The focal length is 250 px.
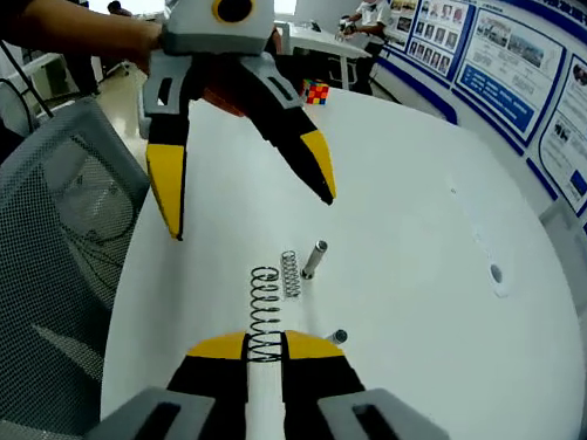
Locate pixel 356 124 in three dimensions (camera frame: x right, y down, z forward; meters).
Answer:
(0.161, -0.235, 0.571)

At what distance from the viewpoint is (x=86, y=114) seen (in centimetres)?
20.1

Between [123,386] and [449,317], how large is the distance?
1.281 ft

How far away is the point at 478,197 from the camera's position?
1.647 feet

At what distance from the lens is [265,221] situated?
1.037 feet

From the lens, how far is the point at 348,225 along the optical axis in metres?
0.341

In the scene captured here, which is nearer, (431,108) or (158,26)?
(158,26)

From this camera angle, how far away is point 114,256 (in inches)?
10.21

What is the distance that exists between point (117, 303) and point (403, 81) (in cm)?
396.9

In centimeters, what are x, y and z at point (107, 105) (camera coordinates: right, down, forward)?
(-203.6, -129.2, 195.9)

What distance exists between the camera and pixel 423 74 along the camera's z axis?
2.536m

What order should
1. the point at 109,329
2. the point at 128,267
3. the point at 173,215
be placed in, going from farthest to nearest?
the point at 128,267, the point at 109,329, the point at 173,215

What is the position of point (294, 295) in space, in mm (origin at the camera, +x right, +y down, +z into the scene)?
(2, 81, 256)

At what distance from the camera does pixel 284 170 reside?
15.43 inches

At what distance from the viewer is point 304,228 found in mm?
321

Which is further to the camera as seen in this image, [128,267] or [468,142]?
[468,142]

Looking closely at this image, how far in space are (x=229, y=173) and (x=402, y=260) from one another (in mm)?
284

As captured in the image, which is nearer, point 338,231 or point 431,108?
point 338,231

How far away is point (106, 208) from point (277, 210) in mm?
235

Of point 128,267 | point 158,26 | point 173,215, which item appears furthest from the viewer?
point 128,267

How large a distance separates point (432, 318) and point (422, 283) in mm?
52

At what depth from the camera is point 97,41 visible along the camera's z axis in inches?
5.51

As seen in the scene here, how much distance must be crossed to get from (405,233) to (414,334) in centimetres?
15.8
